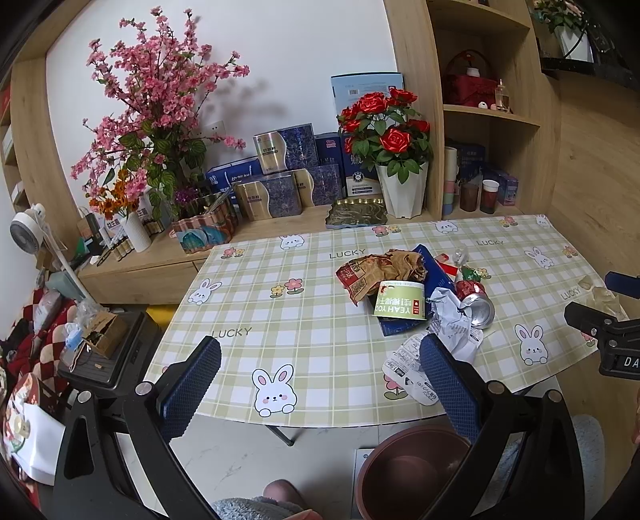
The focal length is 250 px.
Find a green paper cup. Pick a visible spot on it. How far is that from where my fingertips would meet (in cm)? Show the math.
Where the fingertips would meet: at (317, 329), depth ≈ 13.1 cm
Green paper cup: at (401, 299), depth ≈ 33.2 cm
Ahead = object depth - fingertip depth = 33.2 - 13.1 = 20.1 cm
Right of the fingertips ≈ 11.7 cm
Down from the fingertips ≈ 1.2 cm
Total distance = sqrt(ahead^2 + right^2 + down^2) = sqrt(20.1^2 + 11.7^2 + 1.2^2) = 23.3 cm
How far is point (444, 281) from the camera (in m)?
0.369
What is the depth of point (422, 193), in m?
0.724
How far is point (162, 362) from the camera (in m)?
0.429
